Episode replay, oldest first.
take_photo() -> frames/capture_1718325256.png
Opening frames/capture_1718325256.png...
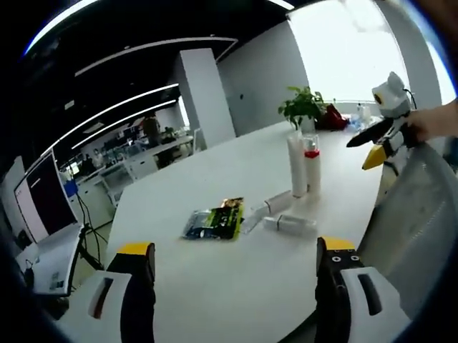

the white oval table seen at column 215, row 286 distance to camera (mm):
217
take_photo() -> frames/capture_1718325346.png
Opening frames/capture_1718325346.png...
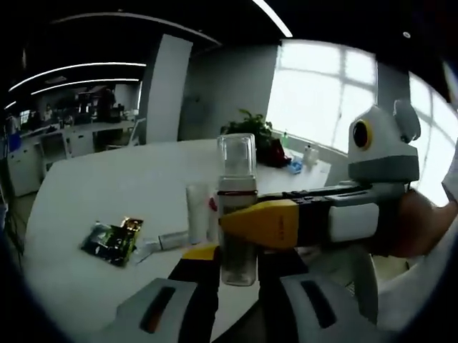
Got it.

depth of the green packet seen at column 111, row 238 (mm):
267
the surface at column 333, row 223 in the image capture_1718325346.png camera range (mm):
63
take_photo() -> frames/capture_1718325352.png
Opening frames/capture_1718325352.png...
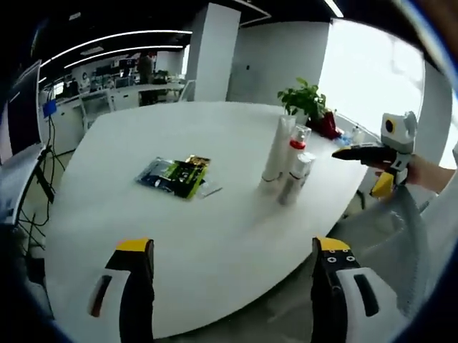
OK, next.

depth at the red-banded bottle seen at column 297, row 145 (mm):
314
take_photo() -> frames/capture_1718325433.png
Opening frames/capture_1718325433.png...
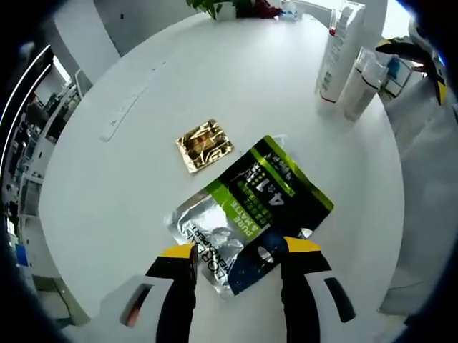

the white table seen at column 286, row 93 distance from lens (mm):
220
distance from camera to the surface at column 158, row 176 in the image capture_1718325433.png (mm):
186
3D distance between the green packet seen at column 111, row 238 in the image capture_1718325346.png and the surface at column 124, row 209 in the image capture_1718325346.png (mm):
134
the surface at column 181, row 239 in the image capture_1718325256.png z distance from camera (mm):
354
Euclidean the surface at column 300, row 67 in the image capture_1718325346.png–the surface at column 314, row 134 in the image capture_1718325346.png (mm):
1165
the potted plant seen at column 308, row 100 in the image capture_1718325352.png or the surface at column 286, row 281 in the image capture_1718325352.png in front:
surface at column 286, row 281 in the image capture_1718325352.png
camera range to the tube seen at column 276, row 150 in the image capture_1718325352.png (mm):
303
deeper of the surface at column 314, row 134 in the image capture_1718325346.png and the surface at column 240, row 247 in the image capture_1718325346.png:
surface at column 314, row 134 in the image capture_1718325346.png
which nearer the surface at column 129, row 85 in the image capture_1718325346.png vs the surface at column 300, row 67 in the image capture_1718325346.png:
surface at column 300, row 67 in the image capture_1718325346.png
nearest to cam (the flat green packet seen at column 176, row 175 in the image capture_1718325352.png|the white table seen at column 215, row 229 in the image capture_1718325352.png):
white table
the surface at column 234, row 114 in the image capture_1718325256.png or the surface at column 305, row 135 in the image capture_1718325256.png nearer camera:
surface at column 305, row 135 in the image capture_1718325256.png
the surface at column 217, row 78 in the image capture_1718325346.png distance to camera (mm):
2820
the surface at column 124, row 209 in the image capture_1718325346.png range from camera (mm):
385
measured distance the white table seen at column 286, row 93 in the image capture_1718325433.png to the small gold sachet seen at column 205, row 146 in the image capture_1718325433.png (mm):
164
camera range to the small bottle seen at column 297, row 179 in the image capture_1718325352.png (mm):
291
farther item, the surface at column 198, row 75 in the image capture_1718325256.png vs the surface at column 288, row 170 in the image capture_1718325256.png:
surface at column 198, row 75 in the image capture_1718325256.png
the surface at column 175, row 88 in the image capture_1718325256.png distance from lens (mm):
3989
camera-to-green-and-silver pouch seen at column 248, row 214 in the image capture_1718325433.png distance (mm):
155
